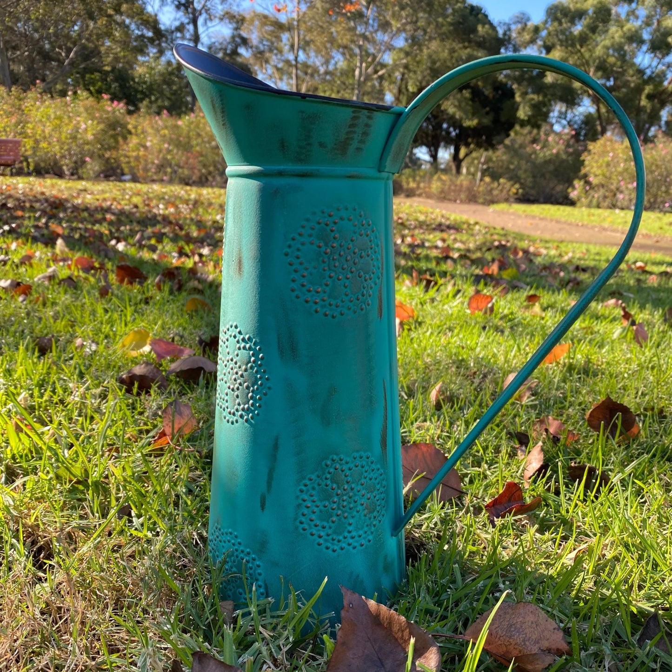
What's the real length of the jug rim, longest dimension? Tell me briefly. -> Best guess, 6.0 inches.
If I'm looking through this camera, how far away is the curved metal handle? Tell me briefly. -> Depth: 22.4 inches.
In the real world which is larger: the curved metal handle or the jug spout? Tell me briefly. -> The bigger one is the curved metal handle.
